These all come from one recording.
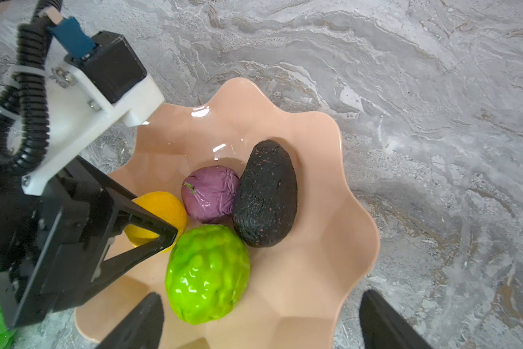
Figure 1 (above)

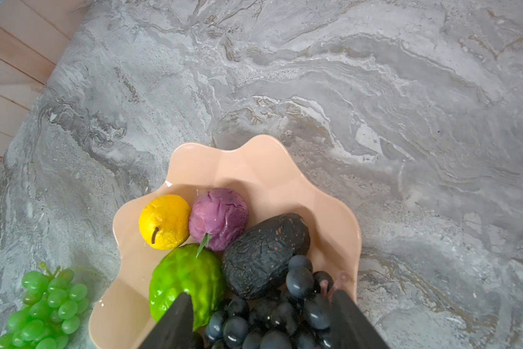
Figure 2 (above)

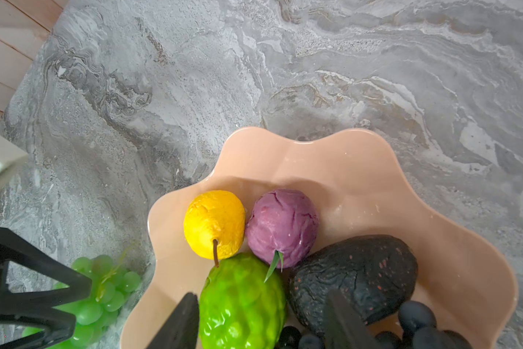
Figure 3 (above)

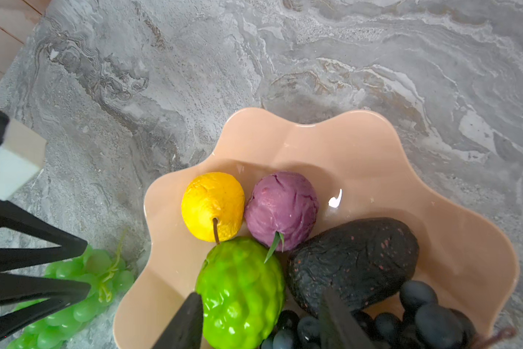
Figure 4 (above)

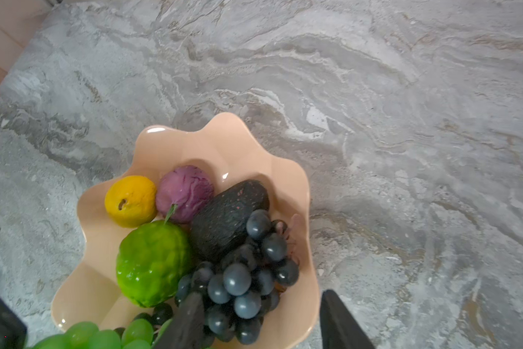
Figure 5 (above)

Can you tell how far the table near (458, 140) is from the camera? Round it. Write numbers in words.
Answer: ten inches
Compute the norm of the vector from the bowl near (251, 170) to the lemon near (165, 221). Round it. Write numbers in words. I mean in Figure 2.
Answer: four inches
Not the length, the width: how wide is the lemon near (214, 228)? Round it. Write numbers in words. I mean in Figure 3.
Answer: two inches
